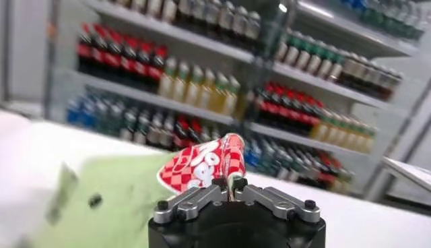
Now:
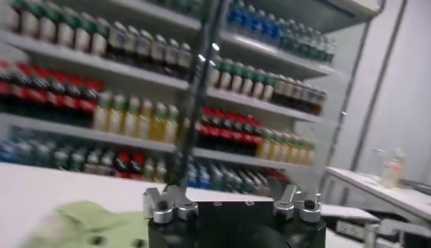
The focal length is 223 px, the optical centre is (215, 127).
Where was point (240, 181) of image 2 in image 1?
[290, 159]
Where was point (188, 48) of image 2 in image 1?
[257, 18]
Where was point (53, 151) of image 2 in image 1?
[123, 112]
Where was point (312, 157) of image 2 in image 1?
[370, 145]
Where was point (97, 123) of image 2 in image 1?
[163, 90]
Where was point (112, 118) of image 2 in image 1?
[176, 86]
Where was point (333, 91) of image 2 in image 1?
[412, 76]
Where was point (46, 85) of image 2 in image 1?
[120, 50]
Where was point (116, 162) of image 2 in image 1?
[176, 128]
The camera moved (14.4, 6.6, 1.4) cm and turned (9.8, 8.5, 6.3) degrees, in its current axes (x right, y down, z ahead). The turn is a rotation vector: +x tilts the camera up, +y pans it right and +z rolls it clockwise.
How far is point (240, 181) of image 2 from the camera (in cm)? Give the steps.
Match in image 1: (290, 159)
Lens distortion: small
With the camera's turn undone = (290, 159) rotated by (-9.8, -8.5, -6.3) degrees = (262, 190)
Parallax in x = 262 - 240 = 22 px
Pixels from centre = 262 - 215 = 47 px
Depth = (focal length · move right - pixels from centre · move ahead) / parallax = (223 · 14.4 - 47 · 1.4) / 22 = (3211.2 - 65.8) / 22 = 3145.4 / 22 = 143.0 cm
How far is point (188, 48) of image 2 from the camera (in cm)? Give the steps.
Match in image 1: (257, 18)
Lens distortion: small
With the camera's turn undone = (257, 18) rotated by (-9.8, -8.5, -6.3) degrees = (213, 61)
Parallax in x = 213 - 188 = 25 px
Pixels from centre = 213 - 215 = -2 px
Depth = (focal length · move right - pixels from centre · move ahead) / parallax = (223 · 14.4 - (-2) · 1.4) / 25 = (3211.2 - (-2.8)) / 25 = 3214 / 25 = 128.6 cm
